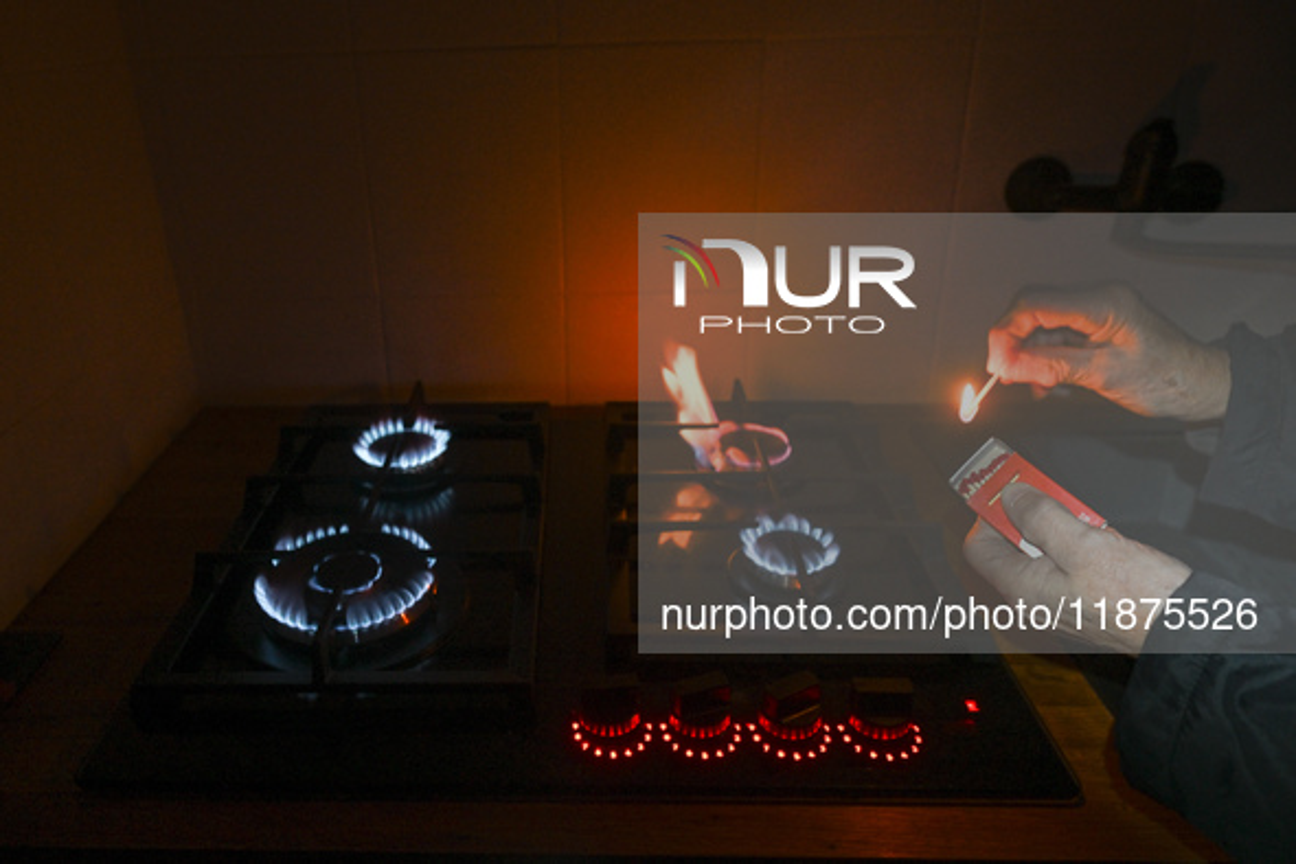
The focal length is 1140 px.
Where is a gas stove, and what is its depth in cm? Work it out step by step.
Position in the image: (544, 621)
Edges: (176, 621), (1009, 674)
Span in pixels = sqrt((1009 - 176)^2 + (674 - 621)^2) = 835 px
Actual span: about 53.0 cm
Depth = focal length * actual span / span in pixels = 1140 * 53.0 / 835 = 72.4 cm
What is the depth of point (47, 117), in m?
0.851
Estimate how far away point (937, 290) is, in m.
1.052
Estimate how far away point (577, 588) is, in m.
0.802
